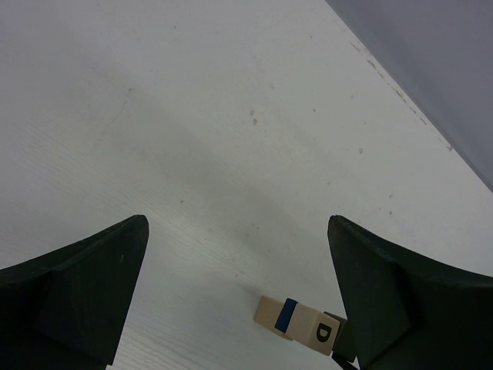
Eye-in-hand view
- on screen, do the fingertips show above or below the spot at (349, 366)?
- Above.
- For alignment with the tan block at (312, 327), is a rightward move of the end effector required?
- Yes.
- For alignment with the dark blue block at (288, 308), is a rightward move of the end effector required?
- Yes.
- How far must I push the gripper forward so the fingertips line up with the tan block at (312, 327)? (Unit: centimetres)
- ~0.5 cm.
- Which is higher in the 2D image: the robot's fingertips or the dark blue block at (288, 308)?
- The robot's fingertips.
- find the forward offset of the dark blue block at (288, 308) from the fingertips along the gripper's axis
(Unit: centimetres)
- ~3.0 cm.
